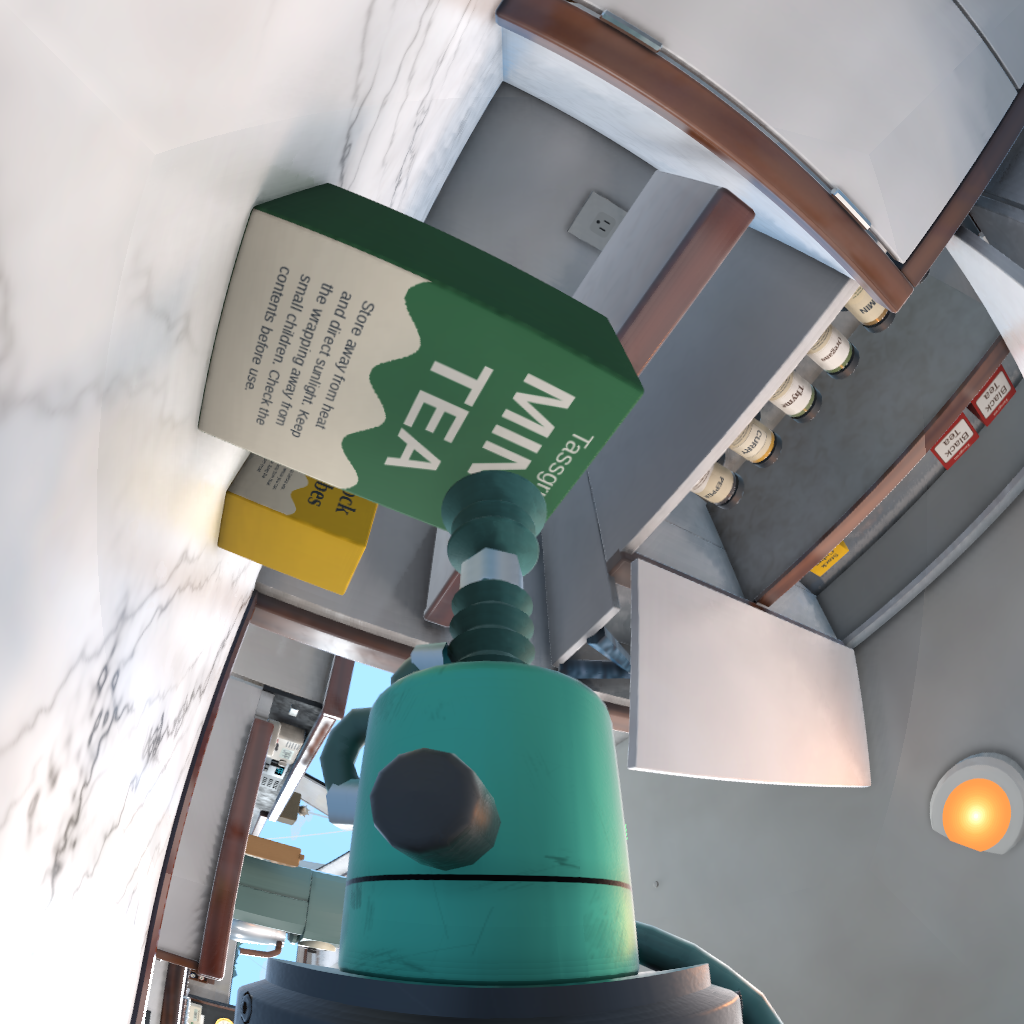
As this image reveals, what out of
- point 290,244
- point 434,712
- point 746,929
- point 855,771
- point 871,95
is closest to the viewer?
point 434,712

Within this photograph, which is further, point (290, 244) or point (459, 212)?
point (459, 212)

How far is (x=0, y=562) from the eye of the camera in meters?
0.053

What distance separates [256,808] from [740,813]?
1790mm

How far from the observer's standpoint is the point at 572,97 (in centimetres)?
41.6

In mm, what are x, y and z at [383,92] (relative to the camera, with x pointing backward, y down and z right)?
(-140, -146, -45)

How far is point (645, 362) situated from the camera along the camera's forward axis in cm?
38.0

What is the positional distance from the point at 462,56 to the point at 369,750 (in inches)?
12.81

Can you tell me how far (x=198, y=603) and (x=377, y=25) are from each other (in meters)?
0.253

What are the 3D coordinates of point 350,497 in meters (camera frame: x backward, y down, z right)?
(-0.250, -0.007, -0.079)

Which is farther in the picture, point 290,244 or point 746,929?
point 746,929

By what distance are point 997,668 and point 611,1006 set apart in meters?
0.846

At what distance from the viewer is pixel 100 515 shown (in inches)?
3.49

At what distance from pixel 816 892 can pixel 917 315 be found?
0.895m

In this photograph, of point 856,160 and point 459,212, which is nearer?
point 856,160

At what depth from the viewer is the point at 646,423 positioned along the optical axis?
64.5 cm

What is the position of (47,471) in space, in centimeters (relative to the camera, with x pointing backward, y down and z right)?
(-6.2, -0.7, -7.5)

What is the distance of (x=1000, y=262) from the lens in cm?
23.5

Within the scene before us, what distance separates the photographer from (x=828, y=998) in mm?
467

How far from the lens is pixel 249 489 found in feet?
0.720

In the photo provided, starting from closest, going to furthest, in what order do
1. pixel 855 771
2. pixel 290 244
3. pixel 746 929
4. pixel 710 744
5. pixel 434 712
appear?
pixel 434 712 → pixel 290 244 → pixel 710 744 → pixel 855 771 → pixel 746 929

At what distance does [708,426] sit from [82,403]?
1.761 ft

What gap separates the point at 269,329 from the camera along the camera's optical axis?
0.391ft
